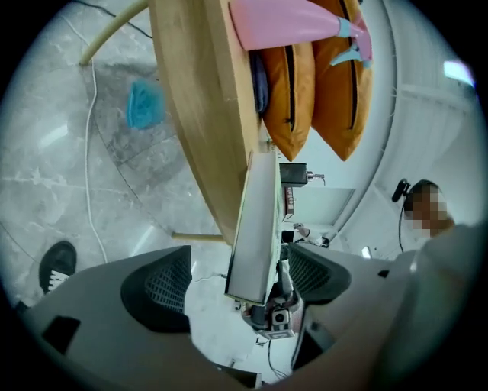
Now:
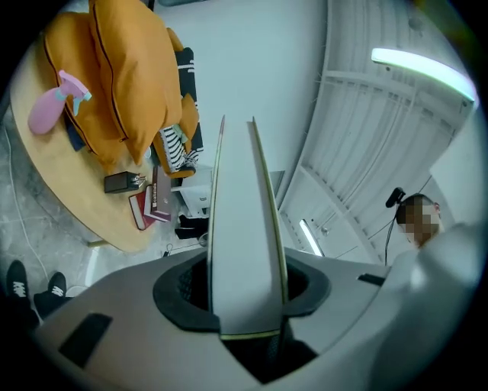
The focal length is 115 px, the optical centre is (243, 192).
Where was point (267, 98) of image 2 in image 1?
hidden
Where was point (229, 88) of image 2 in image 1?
hidden
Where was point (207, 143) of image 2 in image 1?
hidden
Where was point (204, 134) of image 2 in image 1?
hidden
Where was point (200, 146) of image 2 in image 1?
hidden
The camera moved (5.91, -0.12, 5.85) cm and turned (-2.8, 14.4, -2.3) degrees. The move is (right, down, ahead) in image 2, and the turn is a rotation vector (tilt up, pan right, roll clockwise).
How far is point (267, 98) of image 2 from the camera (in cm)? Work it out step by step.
Same point in image 1: hidden, so can't triangulate
Depth ≈ 150.2 cm
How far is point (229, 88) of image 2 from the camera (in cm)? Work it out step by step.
Same point in image 1: hidden, so can't triangulate
Depth ≈ 131.9 cm
